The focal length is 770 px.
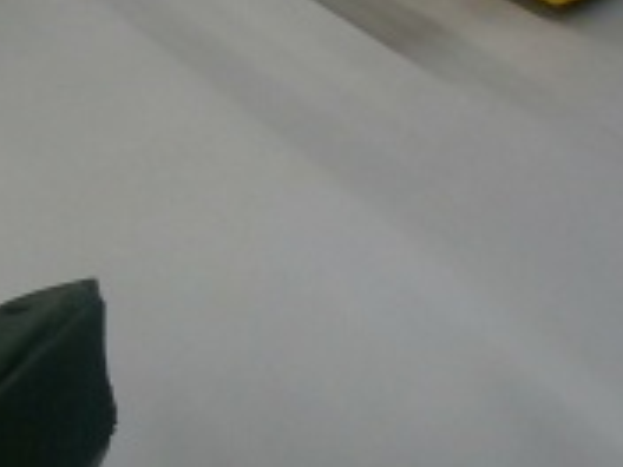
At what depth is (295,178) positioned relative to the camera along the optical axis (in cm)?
22.4

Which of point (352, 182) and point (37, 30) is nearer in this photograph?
point (352, 182)

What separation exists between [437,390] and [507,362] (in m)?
0.021

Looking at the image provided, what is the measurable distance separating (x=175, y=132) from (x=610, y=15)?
7.37 inches

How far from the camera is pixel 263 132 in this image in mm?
238

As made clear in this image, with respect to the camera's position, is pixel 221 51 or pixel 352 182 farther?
pixel 221 51

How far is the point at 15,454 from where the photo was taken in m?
0.071

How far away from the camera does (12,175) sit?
0.709ft

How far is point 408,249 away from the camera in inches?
8.20

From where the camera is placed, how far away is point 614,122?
0.259 m

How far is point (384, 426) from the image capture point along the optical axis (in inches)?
6.66

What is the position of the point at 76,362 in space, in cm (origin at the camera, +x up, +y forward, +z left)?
(-1.4, 8.3, 2.5)

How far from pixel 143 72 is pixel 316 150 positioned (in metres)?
0.065

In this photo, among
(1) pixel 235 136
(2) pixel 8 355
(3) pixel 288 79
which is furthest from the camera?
(3) pixel 288 79

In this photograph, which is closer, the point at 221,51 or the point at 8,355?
the point at 8,355

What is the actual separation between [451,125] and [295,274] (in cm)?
8.4

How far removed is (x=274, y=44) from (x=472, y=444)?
6.35 inches

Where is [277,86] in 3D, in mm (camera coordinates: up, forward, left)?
(48, 256, 10)

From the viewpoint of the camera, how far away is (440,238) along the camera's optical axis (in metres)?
0.212

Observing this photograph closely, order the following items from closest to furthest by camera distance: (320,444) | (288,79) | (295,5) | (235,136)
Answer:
(320,444) → (235,136) → (288,79) → (295,5)

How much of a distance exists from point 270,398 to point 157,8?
167 millimetres

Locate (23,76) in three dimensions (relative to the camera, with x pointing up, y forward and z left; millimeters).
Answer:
(49, 248, 89)

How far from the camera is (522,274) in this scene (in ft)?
0.674
